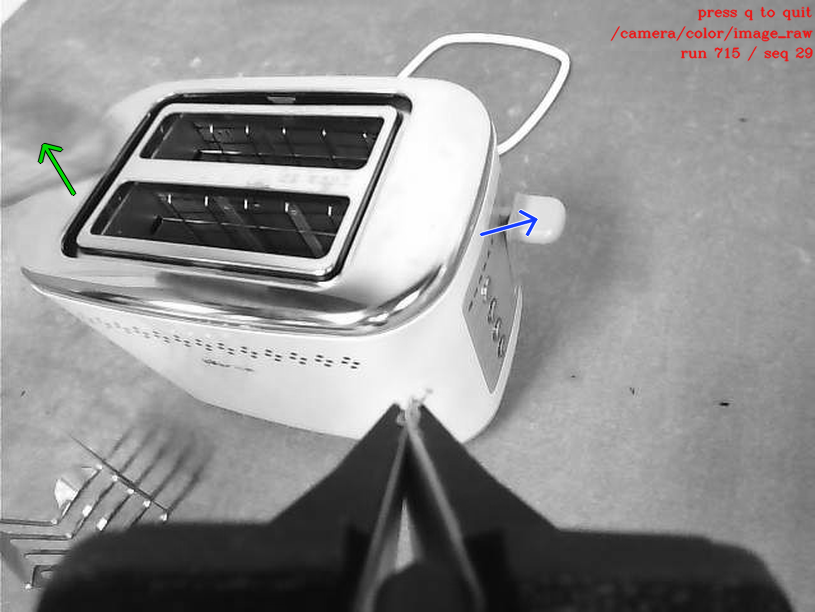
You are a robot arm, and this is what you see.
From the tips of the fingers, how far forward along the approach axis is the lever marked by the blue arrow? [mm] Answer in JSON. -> {"value_mm": 188}
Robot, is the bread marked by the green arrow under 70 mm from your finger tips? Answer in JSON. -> {"value": false}
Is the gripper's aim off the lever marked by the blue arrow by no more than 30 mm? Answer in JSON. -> {"value": false}
